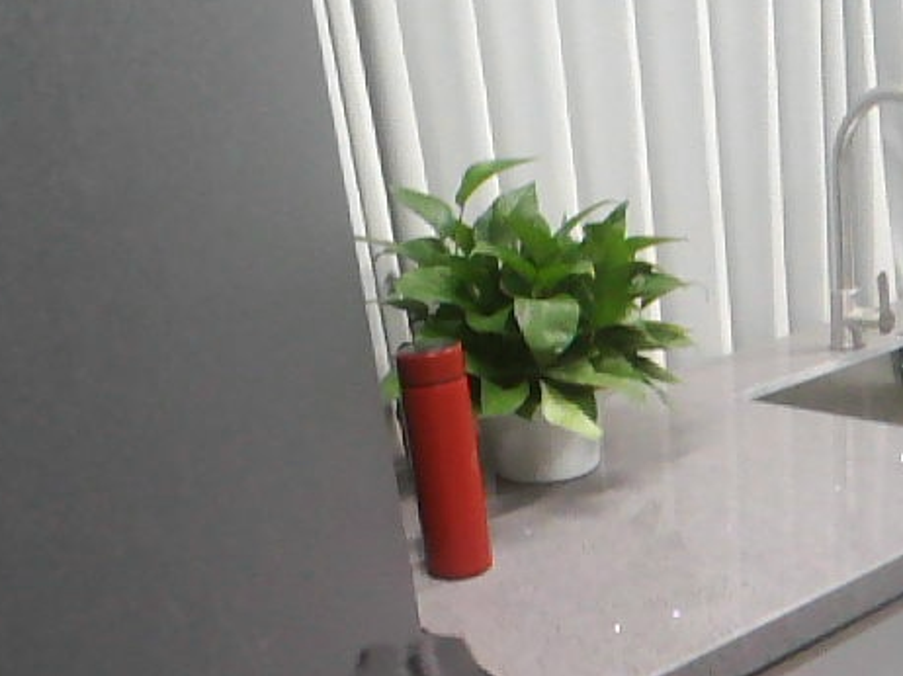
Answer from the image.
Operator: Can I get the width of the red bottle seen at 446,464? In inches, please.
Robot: 2.7 in
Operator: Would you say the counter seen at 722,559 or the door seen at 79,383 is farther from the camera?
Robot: the counter
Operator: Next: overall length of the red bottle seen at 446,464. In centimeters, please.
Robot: 24.1 cm
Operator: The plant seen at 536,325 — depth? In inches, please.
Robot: 42.2 in
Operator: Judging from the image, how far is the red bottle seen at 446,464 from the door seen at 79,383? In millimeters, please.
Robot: 578 mm
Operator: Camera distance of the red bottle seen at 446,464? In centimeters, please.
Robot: 95.9 cm
